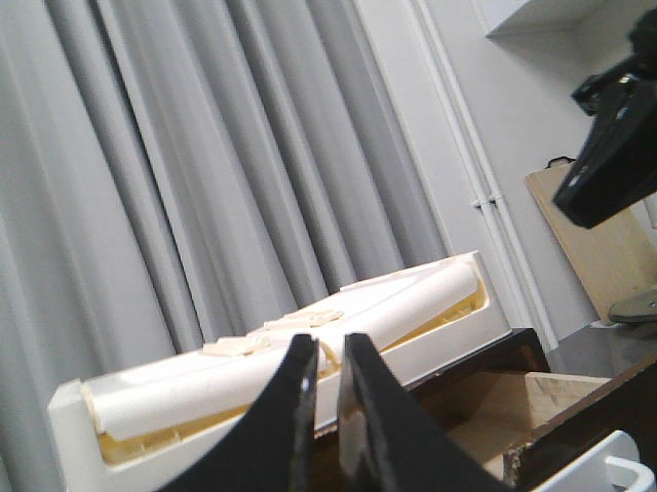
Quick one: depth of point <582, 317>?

49.3 inches

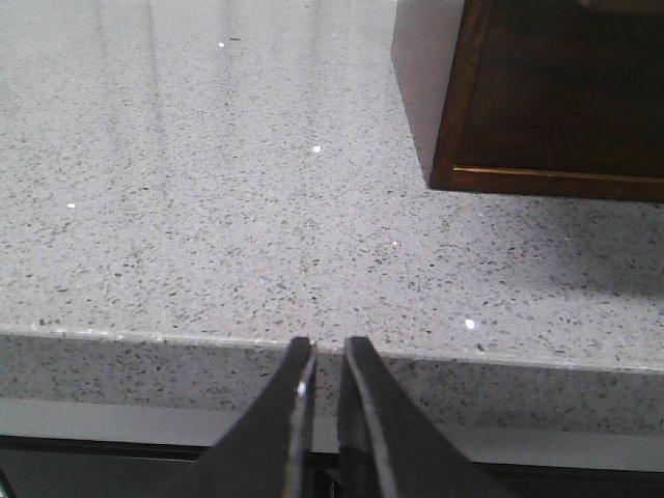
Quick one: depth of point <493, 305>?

8.5 inches

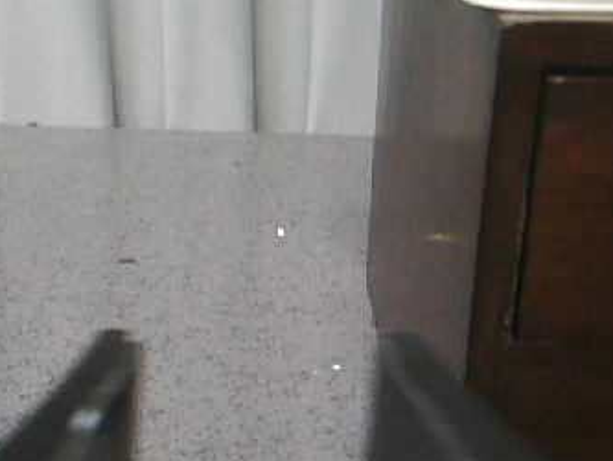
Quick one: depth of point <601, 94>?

9.9 inches

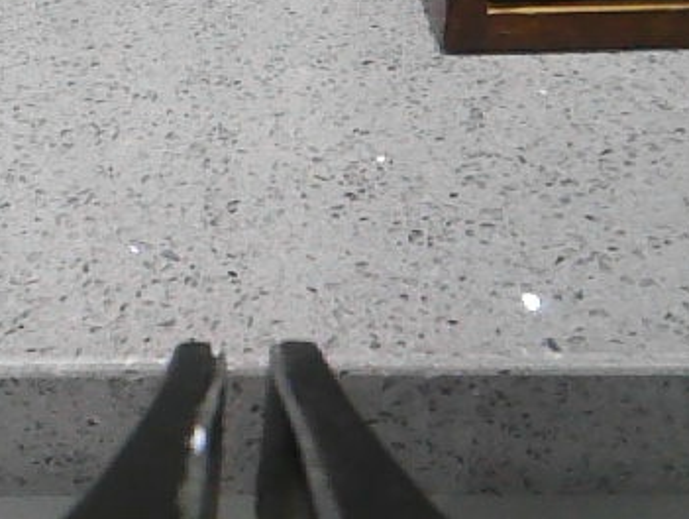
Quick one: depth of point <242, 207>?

9.2 inches

